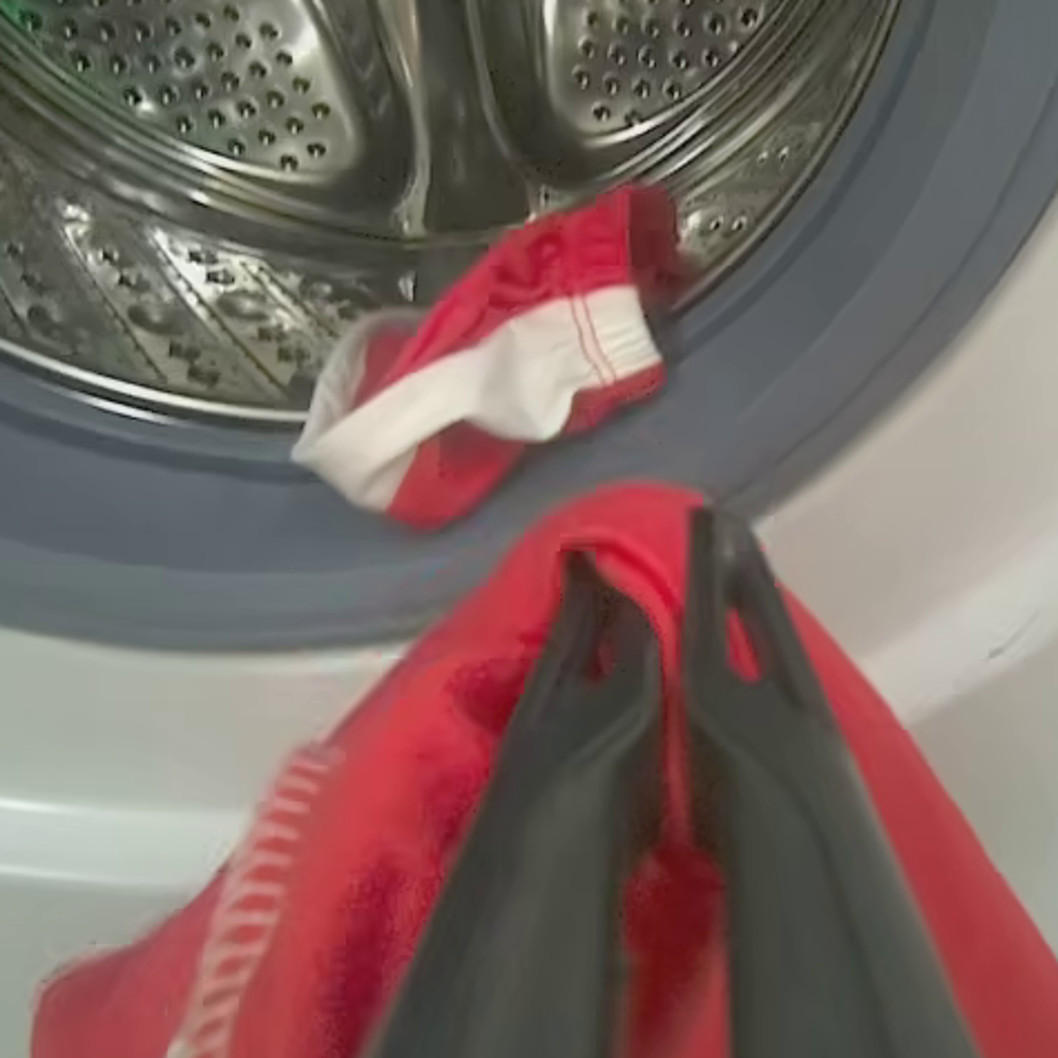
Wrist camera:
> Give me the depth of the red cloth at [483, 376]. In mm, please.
267 mm
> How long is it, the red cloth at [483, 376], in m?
0.112 m
